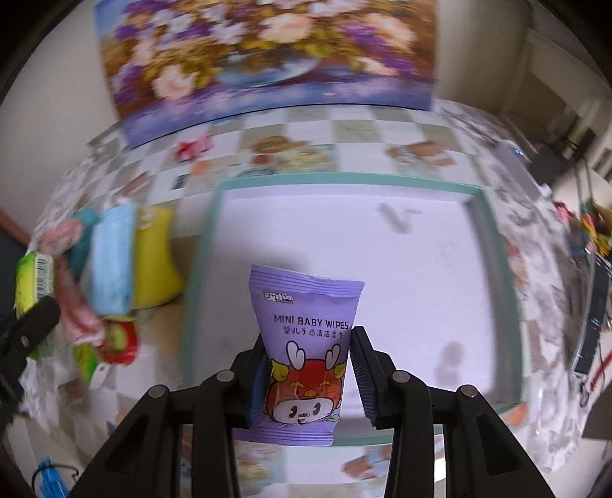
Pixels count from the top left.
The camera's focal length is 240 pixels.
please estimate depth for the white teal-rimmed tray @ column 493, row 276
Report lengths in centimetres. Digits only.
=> 18.9
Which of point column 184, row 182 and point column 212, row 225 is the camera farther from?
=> point column 184, row 182
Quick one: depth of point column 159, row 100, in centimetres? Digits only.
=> 27.0
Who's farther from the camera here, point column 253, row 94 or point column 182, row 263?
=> point column 253, row 94
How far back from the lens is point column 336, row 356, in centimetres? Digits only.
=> 10.1
